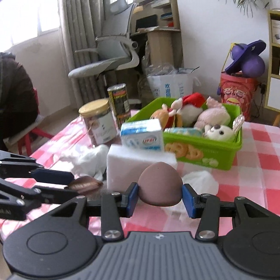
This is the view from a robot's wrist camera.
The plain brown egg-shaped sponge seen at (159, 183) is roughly 3.7 cm across.
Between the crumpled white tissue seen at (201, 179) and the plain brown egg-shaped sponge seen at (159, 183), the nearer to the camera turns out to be the plain brown egg-shaped sponge.
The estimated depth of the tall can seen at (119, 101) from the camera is 41.7 cm.
